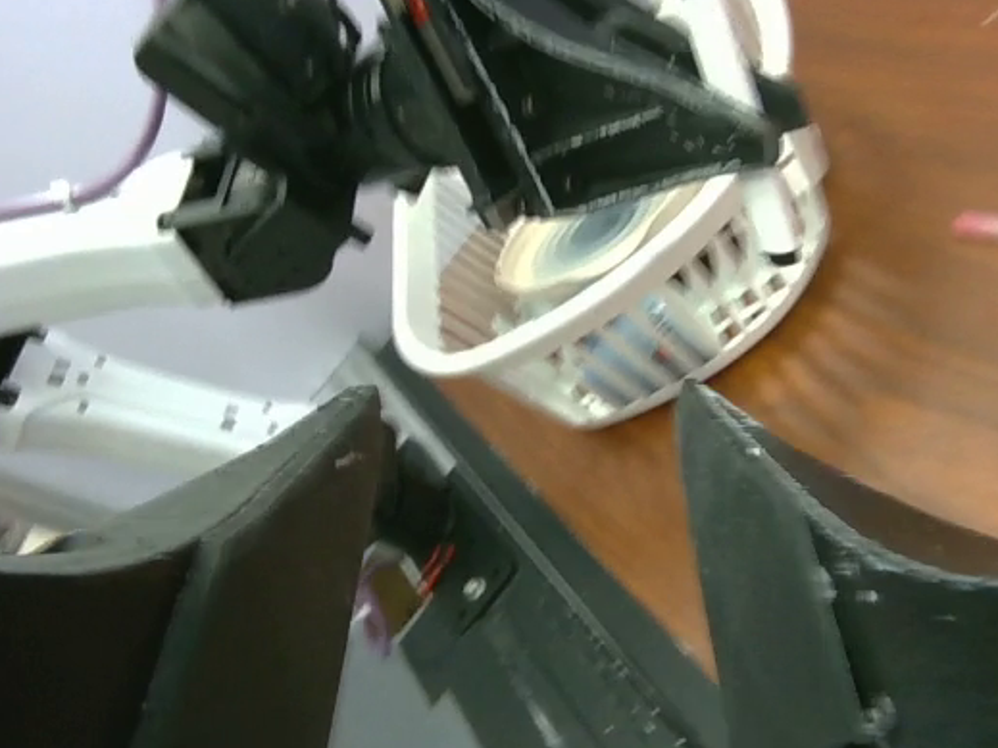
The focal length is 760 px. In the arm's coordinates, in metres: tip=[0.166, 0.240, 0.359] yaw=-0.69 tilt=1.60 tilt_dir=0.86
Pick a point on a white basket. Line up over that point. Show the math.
White basket: pixel (695, 299)
Where the gripper would land: (973, 734)
Offset right in the picture ≈ -0.057 m
Offset up in the picture ≈ 0.239 m
Picture right, in the arm's axes = (cos(yaw), sin(yaw)) = (cos(-0.69), sin(-0.69)) = (0.771, -0.637)
Picture up, in the arm's axes = (-sin(yaw), cos(yaw)) = (0.637, 0.771)
Move = offset right * picture right + offset up * picture up = -0.057 * (0.771, -0.637) + 0.239 * (0.637, 0.771) = (0.108, 0.221) m
Goal = tip + move = (0.166, 0.240) + (0.108, 0.221) = (0.274, 0.461) m
Length of the move = sqrt(0.108^2 + 0.221^2) = 0.246 m
Lined up already (within 0.02 m)? 0.246 >= 0.02, so no
